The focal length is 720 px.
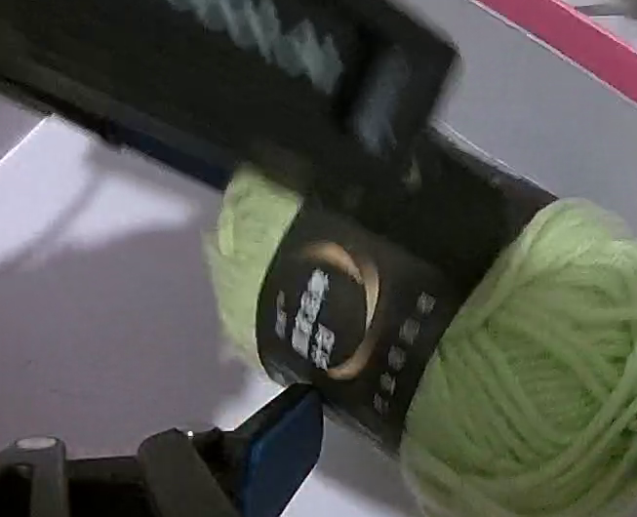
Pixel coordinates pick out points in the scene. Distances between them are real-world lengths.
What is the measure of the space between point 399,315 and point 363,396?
0.02 metres

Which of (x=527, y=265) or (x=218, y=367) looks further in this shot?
(x=218, y=367)

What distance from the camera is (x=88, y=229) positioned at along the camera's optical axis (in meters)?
0.27

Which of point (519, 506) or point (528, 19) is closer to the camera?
point (519, 506)

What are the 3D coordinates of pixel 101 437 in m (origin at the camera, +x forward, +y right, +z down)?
(0.235, -0.075, 0.060)

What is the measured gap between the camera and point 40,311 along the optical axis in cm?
25.4

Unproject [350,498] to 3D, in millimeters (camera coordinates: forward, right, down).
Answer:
(218, 8, 75)

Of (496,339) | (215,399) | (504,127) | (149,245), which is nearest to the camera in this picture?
(496,339)

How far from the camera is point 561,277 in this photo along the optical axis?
0.366ft

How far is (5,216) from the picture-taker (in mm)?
272

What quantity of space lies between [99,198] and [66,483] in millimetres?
200

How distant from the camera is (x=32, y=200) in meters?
0.27

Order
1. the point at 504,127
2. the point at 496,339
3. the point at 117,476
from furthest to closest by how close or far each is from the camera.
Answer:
the point at 504,127 > the point at 496,339 > the point at 117,476

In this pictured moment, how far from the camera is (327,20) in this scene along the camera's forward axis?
6.1 cm

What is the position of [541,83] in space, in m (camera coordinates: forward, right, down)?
(0.170, 0.054, -0.044)

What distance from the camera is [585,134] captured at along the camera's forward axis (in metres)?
0.17

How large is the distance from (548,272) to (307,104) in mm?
63

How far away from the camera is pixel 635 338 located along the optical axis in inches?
4.20

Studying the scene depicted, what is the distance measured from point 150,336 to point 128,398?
23mm

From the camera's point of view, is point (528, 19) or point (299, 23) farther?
point (528, 19)

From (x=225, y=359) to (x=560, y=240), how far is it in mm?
150

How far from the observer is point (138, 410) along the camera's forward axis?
23.7 cm

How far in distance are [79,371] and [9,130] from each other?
9.8 centimetres
